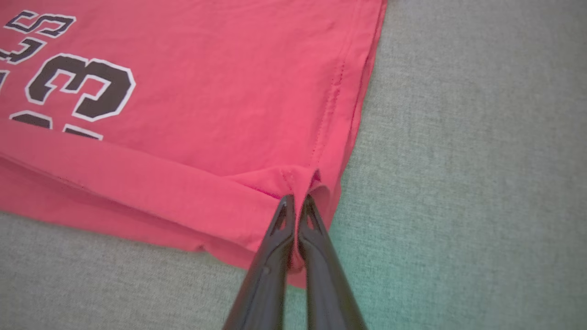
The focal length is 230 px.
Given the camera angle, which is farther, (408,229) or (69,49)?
(69,49)

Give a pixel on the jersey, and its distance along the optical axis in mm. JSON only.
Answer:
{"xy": [206, 91], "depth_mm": 140}

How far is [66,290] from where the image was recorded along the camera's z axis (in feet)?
0.404

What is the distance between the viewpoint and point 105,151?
4.74 inches

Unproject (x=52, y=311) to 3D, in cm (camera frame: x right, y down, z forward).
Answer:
(-13.9, 7.5, 12.2)

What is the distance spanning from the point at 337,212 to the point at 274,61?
0.104 metres

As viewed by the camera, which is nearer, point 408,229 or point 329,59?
point 408,229

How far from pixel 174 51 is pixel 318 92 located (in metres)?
0.100

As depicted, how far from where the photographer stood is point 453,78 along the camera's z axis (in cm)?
14.3

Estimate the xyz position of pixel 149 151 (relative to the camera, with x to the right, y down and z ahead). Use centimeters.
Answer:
(-8.5, -1.9, 13.1)

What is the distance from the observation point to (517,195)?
12.6 centimetres

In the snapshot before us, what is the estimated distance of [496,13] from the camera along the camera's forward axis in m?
0.159

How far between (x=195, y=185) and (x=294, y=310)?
8.3 centimetres

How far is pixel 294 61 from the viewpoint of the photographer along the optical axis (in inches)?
5.71

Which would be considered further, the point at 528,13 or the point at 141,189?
the point at 528,13

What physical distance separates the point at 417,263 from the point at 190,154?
0.141 m

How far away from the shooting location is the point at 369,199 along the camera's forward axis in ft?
0.417

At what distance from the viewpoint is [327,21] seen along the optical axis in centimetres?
15.4
